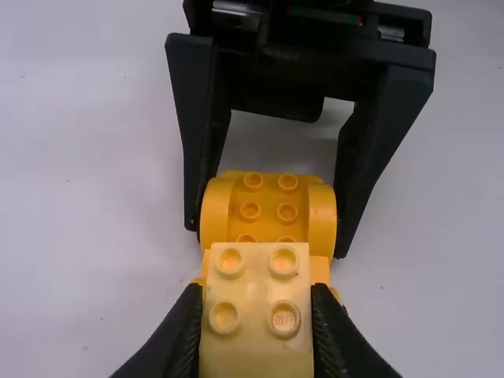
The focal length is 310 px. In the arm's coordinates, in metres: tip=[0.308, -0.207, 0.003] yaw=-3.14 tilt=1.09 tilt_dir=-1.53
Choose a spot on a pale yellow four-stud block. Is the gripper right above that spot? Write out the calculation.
Pale yellow four-stud block: pixel (257, 272)
Where the gripper would land: (260, 303)
Gap right in the picture: about -0.001 m
Gap up in the picture: about 0.008 m
Picture right, in the arm's axes = (cos(yaw), sin(yaw)) = (cos(-3.14), sin(-3.14)) = (-1.000, -0.002)
Picture up, in the arm's axes = (-sin(yaw), cos(yaw)) = (0.002, -1.000)
Move = gap right * picture right + gap up * picture up = -0.001 * (-1.000, -0.002) + 0.008 * (0.002, -1.000) = (0.001, -0.008) m
Goal = tip + move = (0.308, -0.207) + (0.001, -0.008) = (0.309, -0.215) m
Distance to move = sqrt(0.001^2 + (-0.008)^2) = 0.008 m
Lined up (within 0.02 m)? 0.008 < 0.02, so yes
